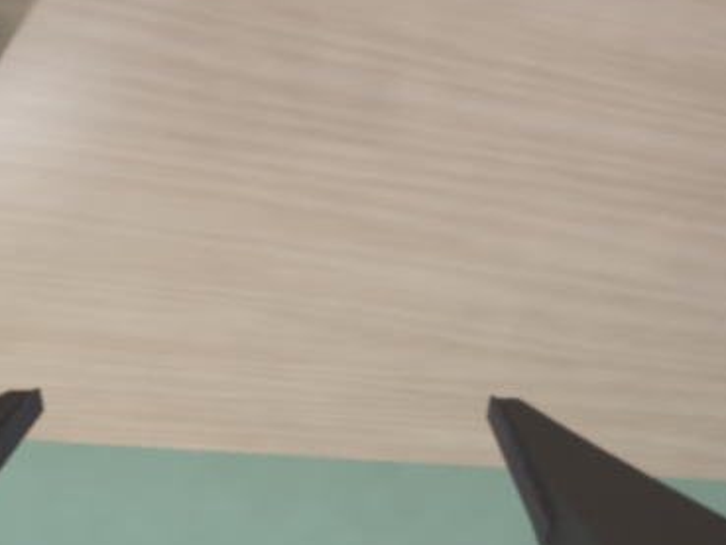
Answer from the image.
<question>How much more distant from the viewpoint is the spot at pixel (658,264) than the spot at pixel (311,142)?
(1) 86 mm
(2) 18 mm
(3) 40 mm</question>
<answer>(1) 86 mm</answer>
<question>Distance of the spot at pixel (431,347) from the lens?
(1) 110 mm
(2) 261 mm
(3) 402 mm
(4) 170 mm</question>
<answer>(3) 402 mm</answer>
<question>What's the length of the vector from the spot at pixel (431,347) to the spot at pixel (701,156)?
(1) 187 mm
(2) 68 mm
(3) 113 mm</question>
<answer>(1) 187 mm</answer>
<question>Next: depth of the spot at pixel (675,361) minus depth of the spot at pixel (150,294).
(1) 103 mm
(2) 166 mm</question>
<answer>(1) 103 mm</answer>
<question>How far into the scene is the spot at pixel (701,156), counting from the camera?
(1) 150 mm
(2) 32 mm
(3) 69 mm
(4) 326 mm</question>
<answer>(4) 326 mm</answer>
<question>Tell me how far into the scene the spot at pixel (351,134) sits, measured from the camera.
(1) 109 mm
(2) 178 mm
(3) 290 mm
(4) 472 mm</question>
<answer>(3) 290 mm</answer>
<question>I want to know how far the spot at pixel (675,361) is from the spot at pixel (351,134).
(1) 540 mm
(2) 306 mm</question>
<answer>(2) 306 mm</answer>
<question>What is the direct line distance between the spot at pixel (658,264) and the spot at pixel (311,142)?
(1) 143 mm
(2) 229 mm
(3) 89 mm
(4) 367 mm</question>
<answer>(2) 229 mm</answer>
